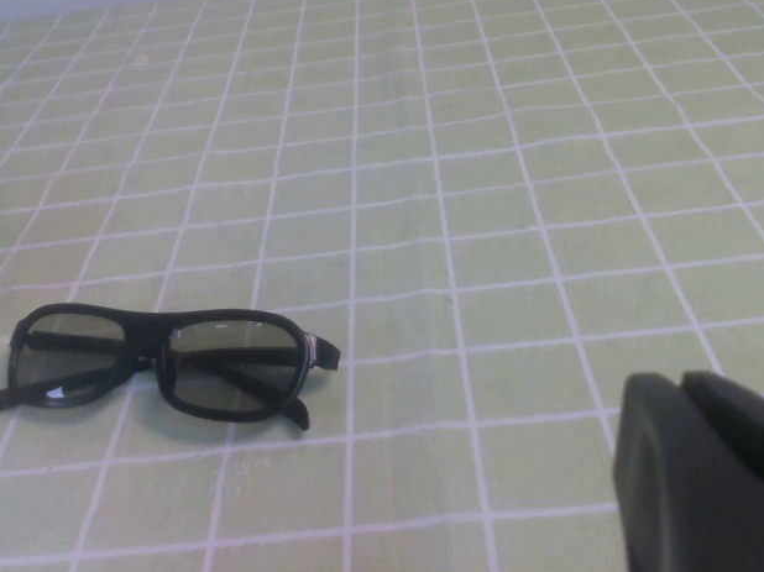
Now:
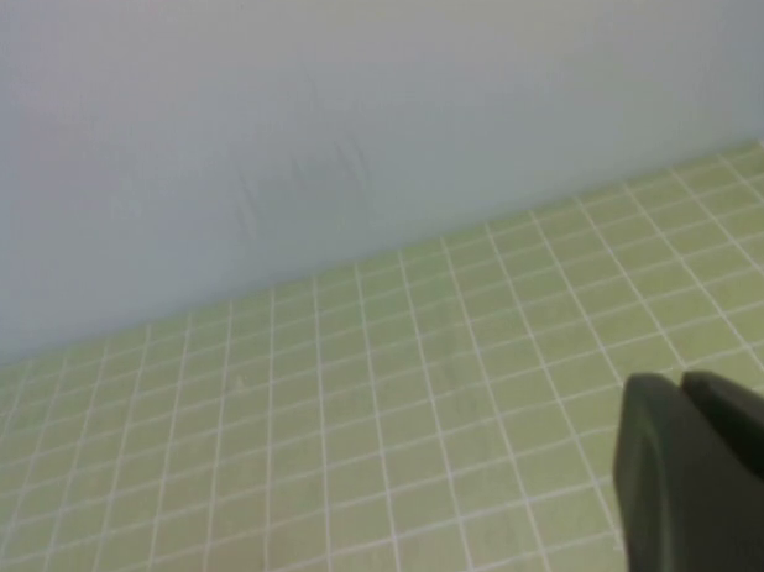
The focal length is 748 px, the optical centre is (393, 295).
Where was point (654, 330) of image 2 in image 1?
[622, 41]
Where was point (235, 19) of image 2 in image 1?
out of view
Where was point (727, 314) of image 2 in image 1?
[707, 32]
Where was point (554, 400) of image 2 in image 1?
[492, 87]
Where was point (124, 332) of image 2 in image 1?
[32, 18]
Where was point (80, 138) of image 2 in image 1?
out of view
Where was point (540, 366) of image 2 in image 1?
[485, 62]
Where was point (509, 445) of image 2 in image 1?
[430, 117]
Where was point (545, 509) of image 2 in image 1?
[454, 166]
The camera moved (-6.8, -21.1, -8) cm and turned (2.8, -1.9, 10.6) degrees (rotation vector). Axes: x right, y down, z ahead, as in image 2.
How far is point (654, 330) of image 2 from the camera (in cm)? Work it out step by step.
Match in image 1: (622, 41)
Lens distortion: small
With the camera's turn undone = (622, 41) rotated by (-2.8, 1.9, -10.6) degrees = (598, 39)
Parallax in y = 39 - 330 = -291 px
Pixels from centre = 39 - 295 = -256 px
Depth = (focal length * move down - pixels from centre * move ahead) / parallax = (748 * (-21.1) - (-256) * (-8)) / (-291) = (-15782.8 - 2048) / (-291) = -17830.8 / (-291) = 61.3 cm
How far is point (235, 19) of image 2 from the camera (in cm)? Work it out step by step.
Match in image 1: out of view, so can't triangulate
Estimated depth ≈ 62.4 cm
